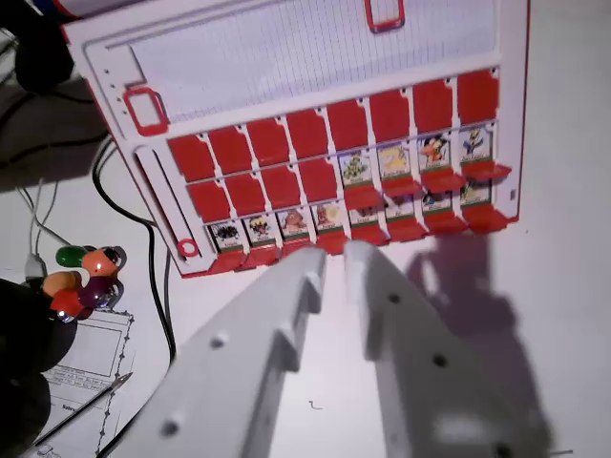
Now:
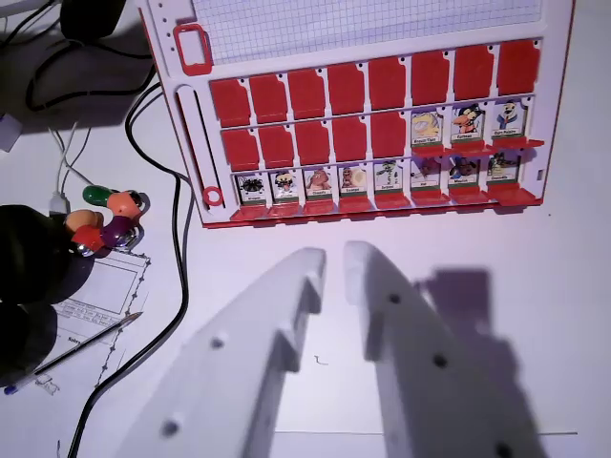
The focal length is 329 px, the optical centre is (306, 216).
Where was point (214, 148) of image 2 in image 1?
[182, 202]
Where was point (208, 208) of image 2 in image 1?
[185, 259]
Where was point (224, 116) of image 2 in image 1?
[188, 171]
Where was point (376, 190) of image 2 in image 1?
[352, 224]
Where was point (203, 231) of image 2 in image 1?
[183, 282]
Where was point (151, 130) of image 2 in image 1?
[119, 178]
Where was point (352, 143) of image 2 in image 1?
[322, 183]
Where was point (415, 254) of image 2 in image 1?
hidden
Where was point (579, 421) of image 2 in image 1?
[570, 438]
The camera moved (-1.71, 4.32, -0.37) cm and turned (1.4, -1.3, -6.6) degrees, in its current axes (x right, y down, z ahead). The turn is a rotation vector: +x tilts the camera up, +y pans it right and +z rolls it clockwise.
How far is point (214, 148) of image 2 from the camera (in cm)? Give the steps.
Same point in image 1: (182, 202)
Lens distortion: small
With the camera's turn undone = (182, 202) rotated by (-1.4, 1.3, 6.6) degrees = (193, 197)
Shift in y = 197 − 148 = 49 px
Pixels from centre = 197 − 216 = -19 px
Depth = (focal length × move down − pixels from centre × move ahead) ÷ shift = (329 × 4.32 − (-19) × (-0.37)) ÷ 49 = (1421.28 − 7.03) ÷ 49 = 1414.25 ÷ 49 = 28.9 cm
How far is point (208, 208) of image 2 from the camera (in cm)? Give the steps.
Same point in image 1: (185, 259)
Lens distortion: small
With the camera's turn undone = (185, 259) rotated by (-1.4, 1.3, 6.6) degrees = (188, 253)
Shift in y = 253 − 208 = 45 px
Pixels from centre = 253 − 216 = 37 px
Depth = (focal length × move down − pixels from centre × move ahead) ÷ shift = (329 × 4.32 − 37 × (-0.37)) ÷ 45 = (1421.28 − (-13.69)) ÷ 45 = 1434.97 ÷ 45 = 31.9 cm
